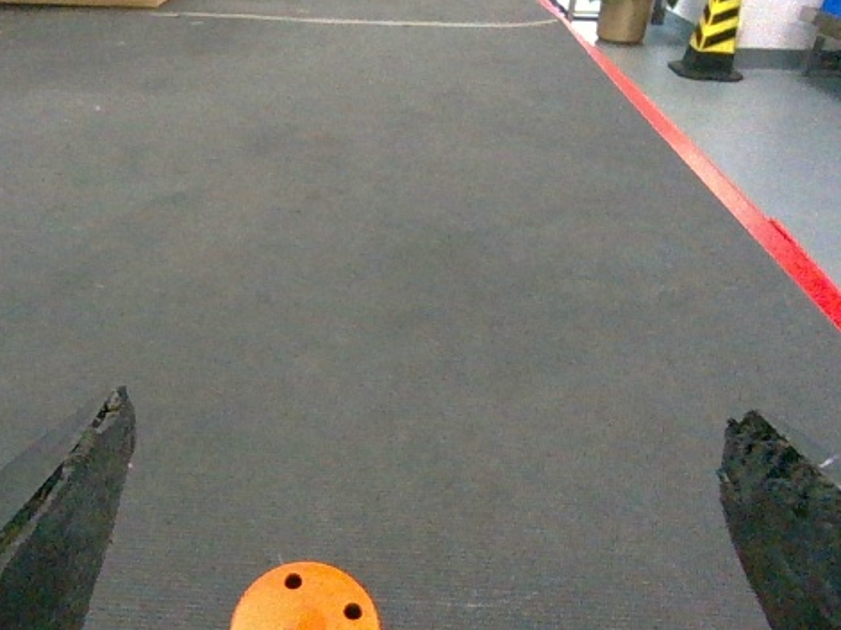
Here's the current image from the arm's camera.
Before approaching the orange cap, how far must I move horizontally and vertically to be lined up? Left by 1.7 centimeters, then down by 13.6 centimeters
What distance along the pointing axis separates the jaws from the orange cap? 5.9 centimeters
